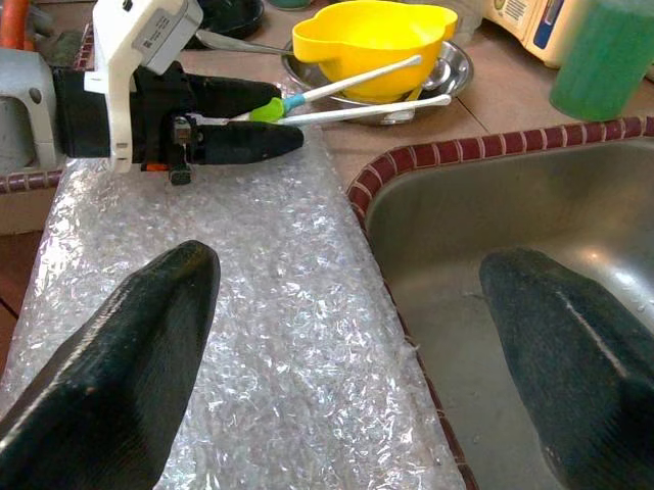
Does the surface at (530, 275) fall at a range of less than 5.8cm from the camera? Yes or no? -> no
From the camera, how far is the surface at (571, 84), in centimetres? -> 33.7cm
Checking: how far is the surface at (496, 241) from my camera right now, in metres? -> 0.399m
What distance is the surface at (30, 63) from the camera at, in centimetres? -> 20.4cm
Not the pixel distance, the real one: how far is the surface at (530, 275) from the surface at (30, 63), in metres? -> 0.244m
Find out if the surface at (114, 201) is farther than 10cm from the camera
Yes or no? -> yes
